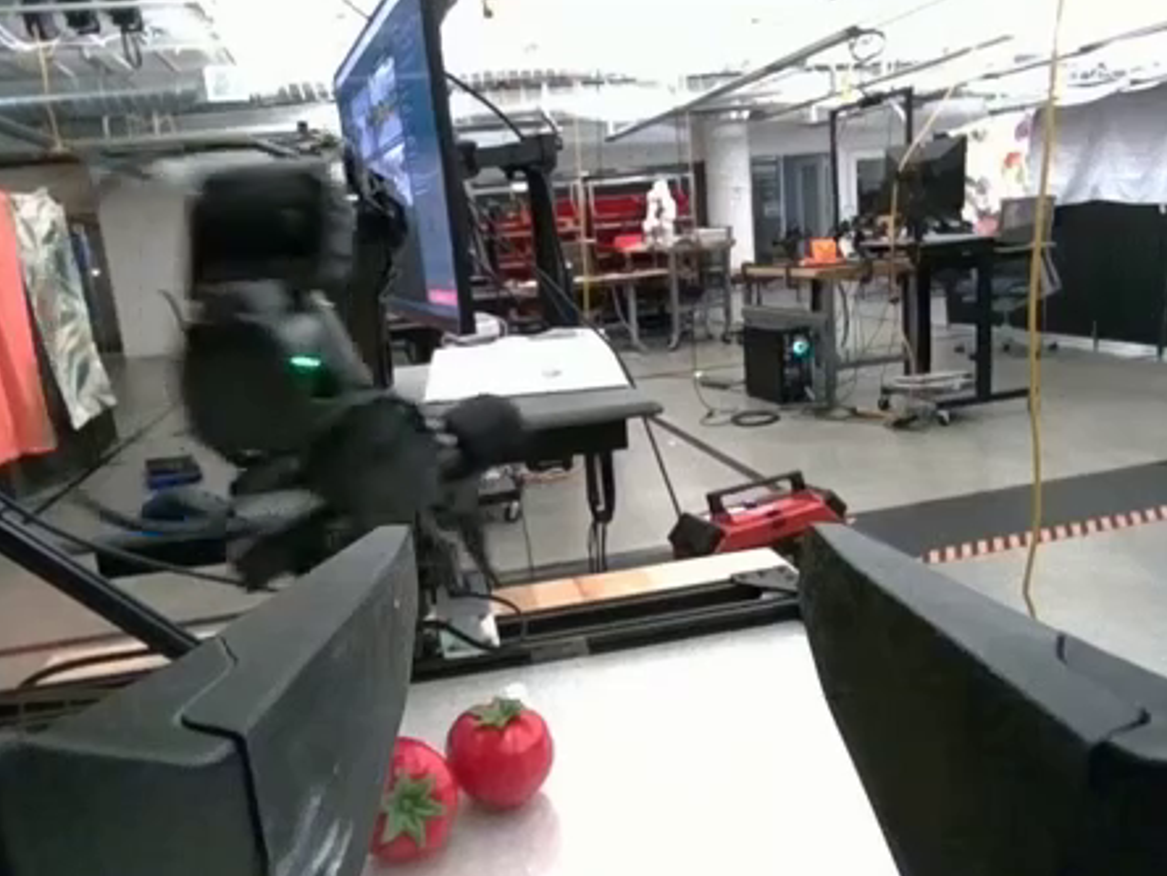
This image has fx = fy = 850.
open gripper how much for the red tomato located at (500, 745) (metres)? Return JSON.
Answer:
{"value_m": 0.069}
